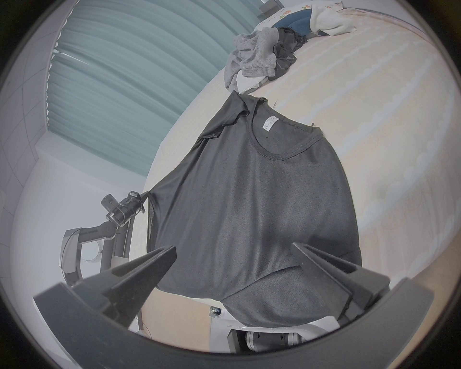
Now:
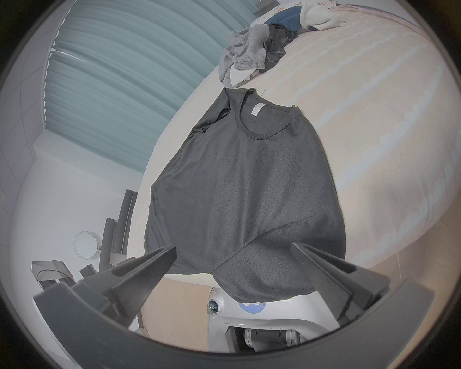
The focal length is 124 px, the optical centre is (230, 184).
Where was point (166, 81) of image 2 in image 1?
[169, 84]
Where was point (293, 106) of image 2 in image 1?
[312, 125]
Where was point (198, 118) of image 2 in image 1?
[205, 125]
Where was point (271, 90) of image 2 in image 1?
[284, 102]
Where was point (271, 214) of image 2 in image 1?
[287, 249]
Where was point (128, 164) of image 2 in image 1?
[131, 167]
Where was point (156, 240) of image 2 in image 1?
hidden
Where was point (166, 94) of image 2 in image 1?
[170, 97]
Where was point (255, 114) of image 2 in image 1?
[267, 129]
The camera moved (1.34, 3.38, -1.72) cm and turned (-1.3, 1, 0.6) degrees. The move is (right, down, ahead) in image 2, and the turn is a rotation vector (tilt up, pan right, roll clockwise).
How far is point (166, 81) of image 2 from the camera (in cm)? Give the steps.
Same point in image 1: (169, 84)
Lens distortion: too large to triangulate
Depth by eye ≈ 110.8 cm
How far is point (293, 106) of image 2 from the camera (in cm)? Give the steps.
Same point in image 1: (312, 125)
Lens distortion: too large to triangulate
Depth by eye ≈ 16.5 cm
